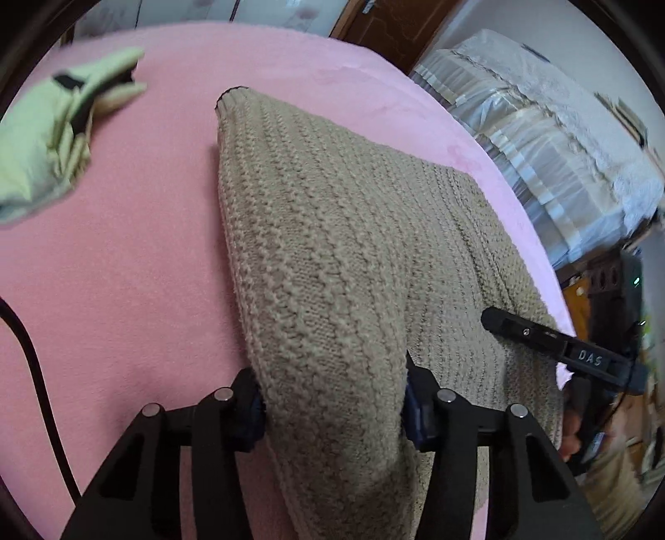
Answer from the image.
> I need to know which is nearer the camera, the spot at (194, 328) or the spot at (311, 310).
the spot at (311, 310)
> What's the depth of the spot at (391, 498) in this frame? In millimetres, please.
71 mm
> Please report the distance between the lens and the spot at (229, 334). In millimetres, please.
124 mm
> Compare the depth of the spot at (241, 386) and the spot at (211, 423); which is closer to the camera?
the spot at (211, 423)
